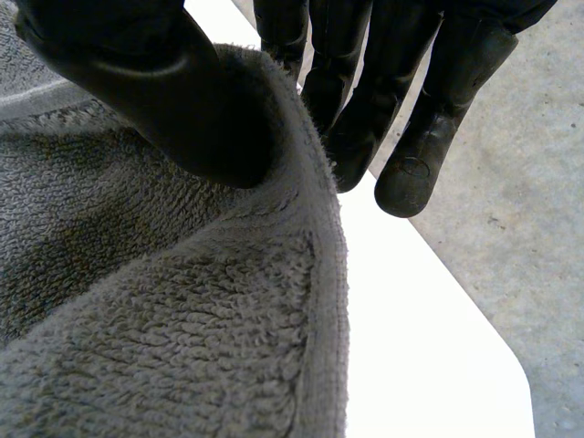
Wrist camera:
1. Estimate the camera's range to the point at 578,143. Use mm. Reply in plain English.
It's about 483 millimeters away.
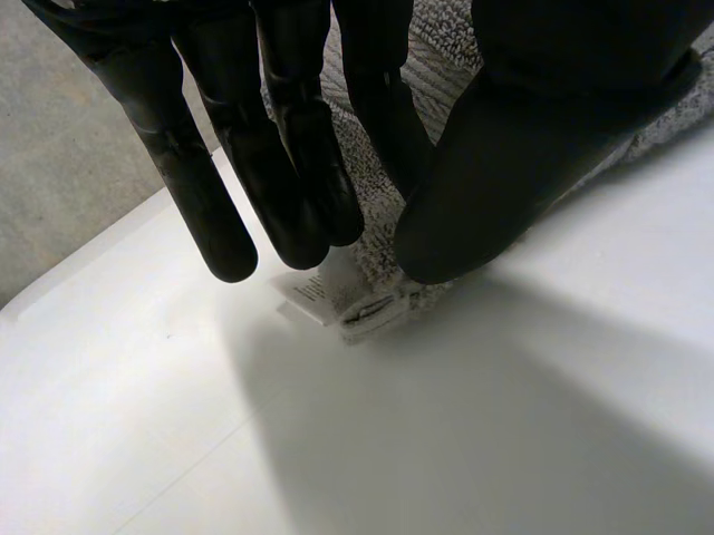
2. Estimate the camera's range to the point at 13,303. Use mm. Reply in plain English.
It's about 527 millimeters away.
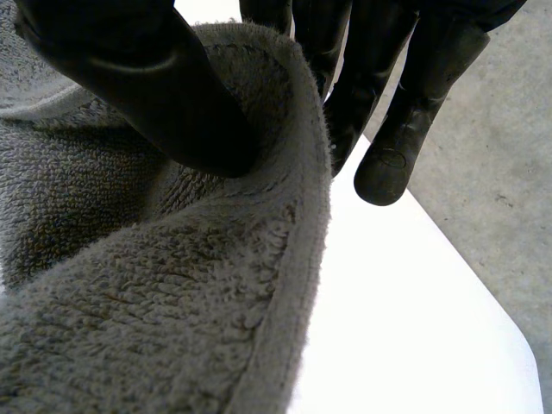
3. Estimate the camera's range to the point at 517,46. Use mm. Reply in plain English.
It's about 476 millimeters away.
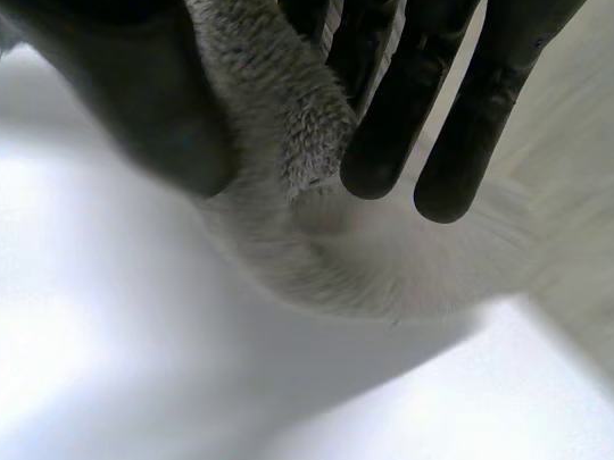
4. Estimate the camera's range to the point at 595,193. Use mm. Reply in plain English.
It's about 542 millimeters away.
